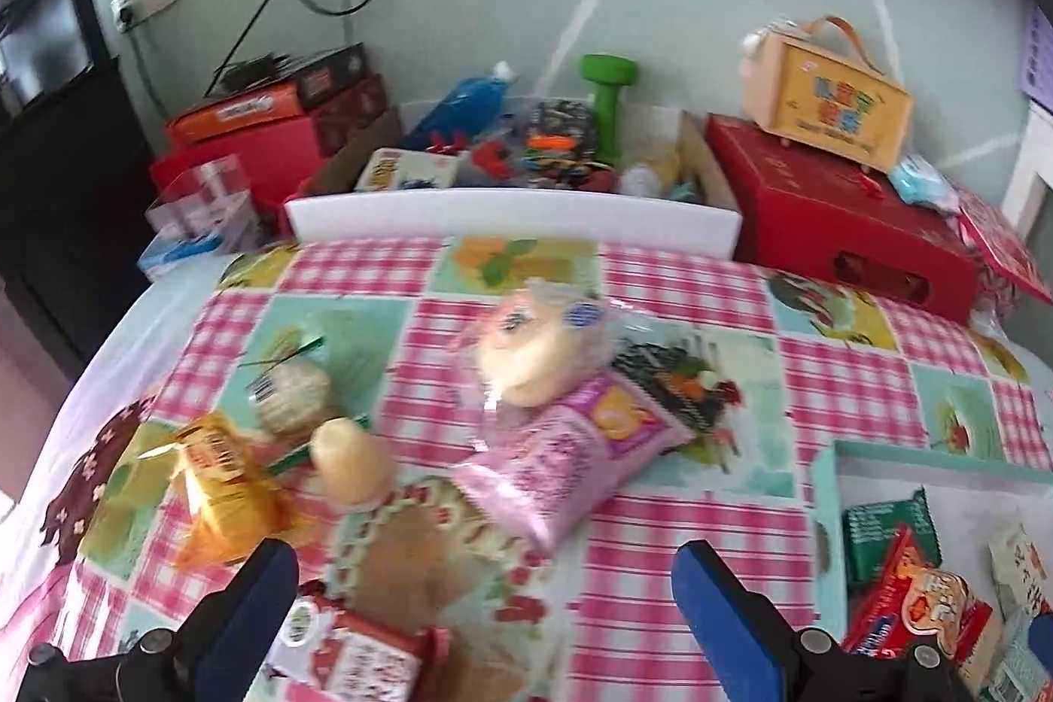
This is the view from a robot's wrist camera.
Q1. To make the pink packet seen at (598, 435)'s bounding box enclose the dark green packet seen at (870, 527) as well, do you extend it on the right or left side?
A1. right

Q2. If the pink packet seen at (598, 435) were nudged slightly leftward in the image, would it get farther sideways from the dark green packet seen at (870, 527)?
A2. yes

